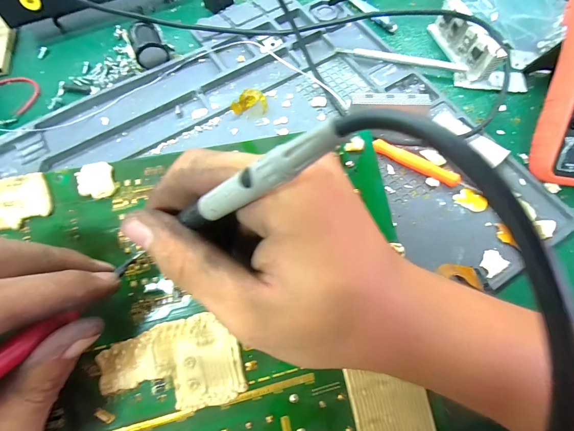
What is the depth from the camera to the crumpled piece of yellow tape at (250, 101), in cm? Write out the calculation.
Opposite edges: (230, 106), (268, 106)
Actual span parallel to the image plane ≈ 3.7 cm
Apparent span = 268 − 230 = 38 px
Focal length ≈ 280 px
Distance from the camera = focal length × actual span ÷ apparent span = 280 × 3.7 ÷ 38 = 27.3 cm
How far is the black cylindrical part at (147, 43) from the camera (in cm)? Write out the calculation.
Opposite edges: (137, 22), (157, 66)
Actual span parallel to the image plane ≈ 5.1 cm
Apparent span = √((157 − 137)² + (66 − 22)²) = 48 px
Distance from the camera = focal length × actual span ÷ apparent span = 280 × 5.1 ÷ 48 = 29.8 cm
